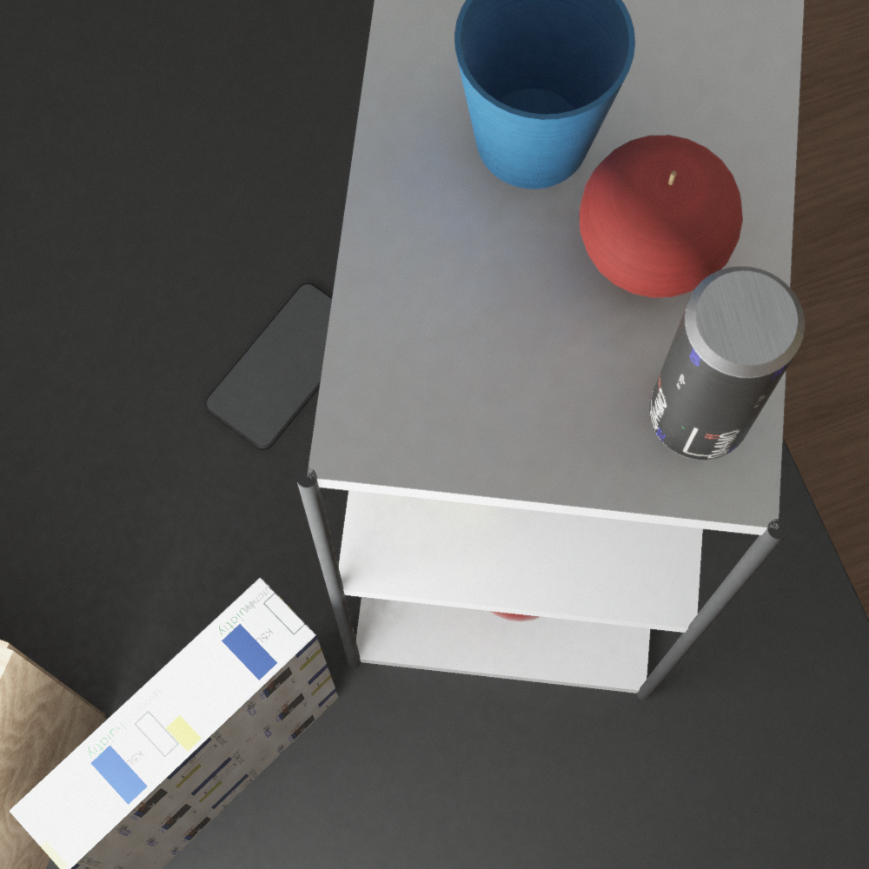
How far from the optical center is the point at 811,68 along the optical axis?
248.7cm

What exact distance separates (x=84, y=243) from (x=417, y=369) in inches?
27.84

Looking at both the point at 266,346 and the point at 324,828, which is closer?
the point at 324,828

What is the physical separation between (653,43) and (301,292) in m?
0.597

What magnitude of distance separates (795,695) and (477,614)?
0.894 ft

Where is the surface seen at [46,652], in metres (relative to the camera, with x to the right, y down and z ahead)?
(-0.325, 0.182, 1.361)

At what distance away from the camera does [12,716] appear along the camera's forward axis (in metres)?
1.080

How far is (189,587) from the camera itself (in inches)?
54.23

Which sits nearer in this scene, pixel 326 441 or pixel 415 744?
pixel 326 441

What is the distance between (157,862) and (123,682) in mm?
158

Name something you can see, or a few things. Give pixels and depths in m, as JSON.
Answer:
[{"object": "phone", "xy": [275, 371], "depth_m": 1.428}, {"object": "box", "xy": [184, 741], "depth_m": 1.060}]

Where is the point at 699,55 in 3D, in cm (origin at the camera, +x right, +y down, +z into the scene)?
(14.8, -21.3, 91.1)

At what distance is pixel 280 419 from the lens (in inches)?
55.70

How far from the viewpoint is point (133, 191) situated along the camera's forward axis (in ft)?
4.889

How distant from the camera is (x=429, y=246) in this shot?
875mm

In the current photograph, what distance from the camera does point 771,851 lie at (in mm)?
1313

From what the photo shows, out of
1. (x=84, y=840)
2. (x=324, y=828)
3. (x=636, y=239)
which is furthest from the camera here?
(x=324, y=828)

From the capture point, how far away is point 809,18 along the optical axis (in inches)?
98.96
